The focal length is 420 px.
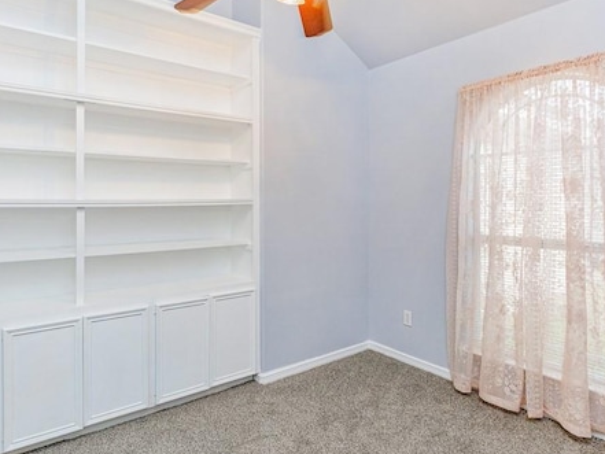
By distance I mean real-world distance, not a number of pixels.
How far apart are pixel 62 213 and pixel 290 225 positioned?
150cm

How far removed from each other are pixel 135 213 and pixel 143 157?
0.46m

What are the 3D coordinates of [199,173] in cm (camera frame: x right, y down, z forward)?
(-74, -39, 293)

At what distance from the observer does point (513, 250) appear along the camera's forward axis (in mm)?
2648

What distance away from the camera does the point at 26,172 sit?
221cm

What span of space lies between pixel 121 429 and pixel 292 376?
4.02 ft

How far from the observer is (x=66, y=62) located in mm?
2289

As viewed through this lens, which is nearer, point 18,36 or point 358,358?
point 18,36

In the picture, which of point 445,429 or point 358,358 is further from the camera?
point 358,358

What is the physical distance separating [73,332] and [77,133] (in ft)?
3.47

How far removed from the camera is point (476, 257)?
2.82 metres

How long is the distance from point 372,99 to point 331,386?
2.26 metres

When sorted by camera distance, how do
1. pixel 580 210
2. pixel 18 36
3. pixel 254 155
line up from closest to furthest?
pixel 18 36 < pixel 580 210 < pixel 254 155

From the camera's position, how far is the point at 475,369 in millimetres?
2869

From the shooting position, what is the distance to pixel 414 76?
3.22m

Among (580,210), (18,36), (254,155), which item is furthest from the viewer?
(254,155)

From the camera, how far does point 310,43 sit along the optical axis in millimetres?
3116

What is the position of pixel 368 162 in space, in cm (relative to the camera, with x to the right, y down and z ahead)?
(54, -54, 357)

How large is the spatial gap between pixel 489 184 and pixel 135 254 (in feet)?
7.55

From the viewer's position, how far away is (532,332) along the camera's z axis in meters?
2.55

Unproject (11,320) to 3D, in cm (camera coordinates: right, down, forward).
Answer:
(-143, 46, 194)

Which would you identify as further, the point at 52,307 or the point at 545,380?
the point at 545,380

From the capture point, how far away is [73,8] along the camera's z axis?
228cm
